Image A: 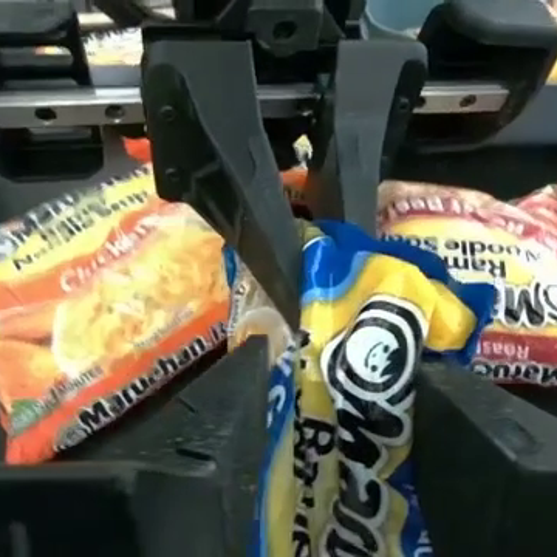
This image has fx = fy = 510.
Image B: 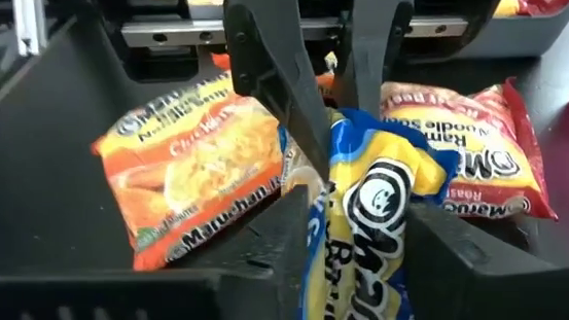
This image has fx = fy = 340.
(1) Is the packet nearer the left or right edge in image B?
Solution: Right.
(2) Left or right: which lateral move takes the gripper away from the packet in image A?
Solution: Left.
